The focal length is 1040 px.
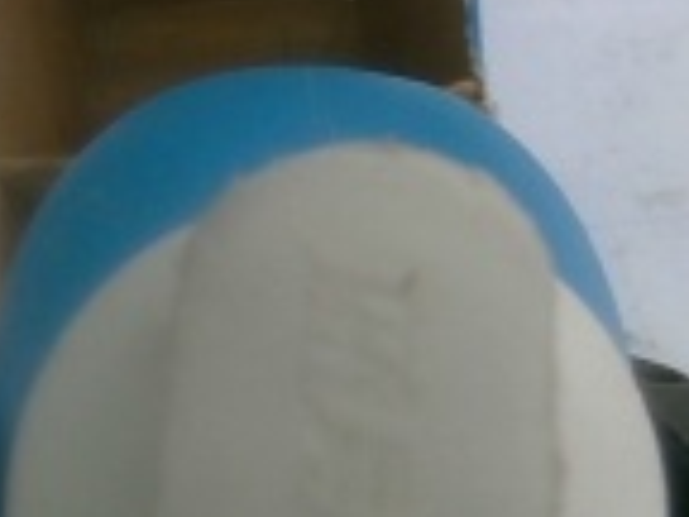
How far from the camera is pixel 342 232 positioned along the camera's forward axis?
7.0cm

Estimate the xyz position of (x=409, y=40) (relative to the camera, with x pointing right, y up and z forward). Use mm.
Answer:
(15, 54, 278)

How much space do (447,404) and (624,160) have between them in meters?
0.33

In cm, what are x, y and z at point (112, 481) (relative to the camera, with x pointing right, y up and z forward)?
(-1.5, -1.5, 6.7)

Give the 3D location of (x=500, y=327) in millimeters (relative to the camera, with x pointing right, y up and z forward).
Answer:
(10, -5, 70)

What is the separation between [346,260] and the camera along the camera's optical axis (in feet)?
0.23

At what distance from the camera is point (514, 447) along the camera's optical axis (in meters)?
0.07

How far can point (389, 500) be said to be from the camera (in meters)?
0.07

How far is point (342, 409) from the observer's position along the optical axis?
0.219 feet

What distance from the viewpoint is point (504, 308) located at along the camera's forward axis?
0.07 m

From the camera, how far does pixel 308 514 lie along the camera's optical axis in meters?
0.07

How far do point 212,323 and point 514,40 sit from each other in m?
0.33

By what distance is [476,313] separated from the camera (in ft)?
0.23

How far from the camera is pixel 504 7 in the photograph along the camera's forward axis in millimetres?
386
